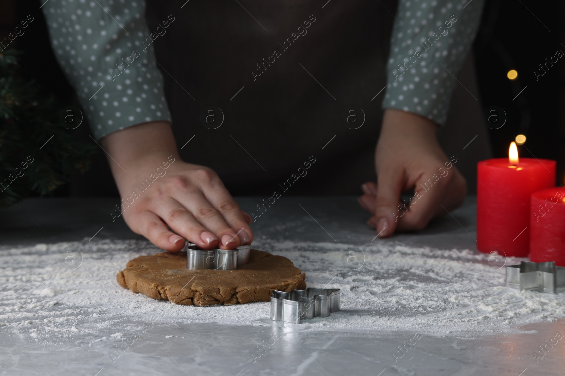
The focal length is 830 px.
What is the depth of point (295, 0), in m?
1.101
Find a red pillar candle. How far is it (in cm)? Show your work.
Location: (508, 201)
Edge pixels: (494, 250), (515, 144)
Size in the image = sqrt((515 - 494)**2 + (250 - 144)**2) = 108 px
Actual size ~ 11.1 cm
Depth = focal length * actual size / size in the image = 830 * 11.1 / 108 = 85.3 cm
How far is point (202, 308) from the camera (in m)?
0.707
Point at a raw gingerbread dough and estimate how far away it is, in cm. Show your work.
Location: (210, 283)
Edge pixels: (116, 278), (304, 281)
Size in the image = sqrt((304 - 116)**2 + (281 - 278)**2) = 188 px
Actual size ~ 16.6 cm
Depth = focal length * actual size / size in the image = 830 * 16.6 / 188 = 73.3 cm
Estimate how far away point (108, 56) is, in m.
0.899
